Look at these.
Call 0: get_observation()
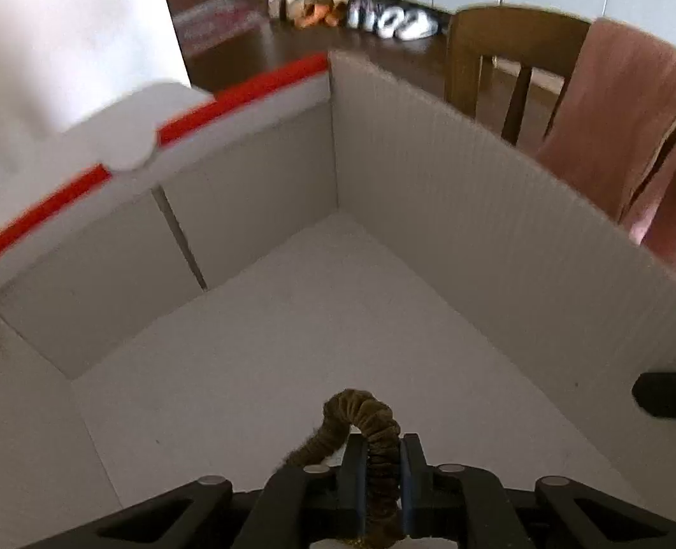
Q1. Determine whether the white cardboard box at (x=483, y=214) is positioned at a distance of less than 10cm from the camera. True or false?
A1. false

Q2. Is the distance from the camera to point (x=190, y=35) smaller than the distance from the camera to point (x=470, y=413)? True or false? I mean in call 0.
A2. false

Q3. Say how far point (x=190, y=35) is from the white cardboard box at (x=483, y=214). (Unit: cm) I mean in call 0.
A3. 263.9

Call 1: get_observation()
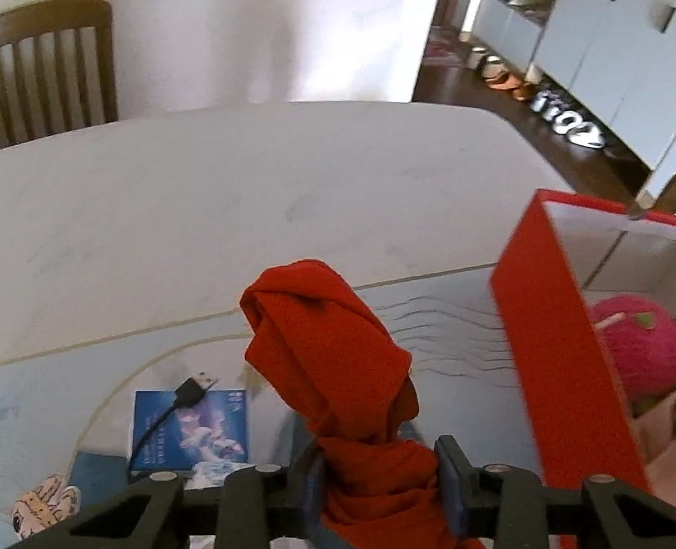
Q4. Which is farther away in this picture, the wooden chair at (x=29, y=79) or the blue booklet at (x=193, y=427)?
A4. wooden chair

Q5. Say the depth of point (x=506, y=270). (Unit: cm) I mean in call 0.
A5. 19.5

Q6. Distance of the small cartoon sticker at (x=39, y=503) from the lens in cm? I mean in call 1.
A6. 21.5

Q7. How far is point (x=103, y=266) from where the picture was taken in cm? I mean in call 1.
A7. 36.9

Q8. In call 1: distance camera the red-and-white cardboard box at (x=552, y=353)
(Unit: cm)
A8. 28.9

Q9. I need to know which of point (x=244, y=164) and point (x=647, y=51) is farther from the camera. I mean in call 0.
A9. point (x=647, y=51)

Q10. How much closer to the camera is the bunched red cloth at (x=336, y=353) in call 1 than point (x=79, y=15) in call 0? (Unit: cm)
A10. 74.1

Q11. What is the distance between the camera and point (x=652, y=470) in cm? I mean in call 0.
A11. 15.6

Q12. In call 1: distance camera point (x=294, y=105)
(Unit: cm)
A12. 55.4

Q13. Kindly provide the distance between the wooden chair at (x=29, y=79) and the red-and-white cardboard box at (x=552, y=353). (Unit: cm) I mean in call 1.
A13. 118.2

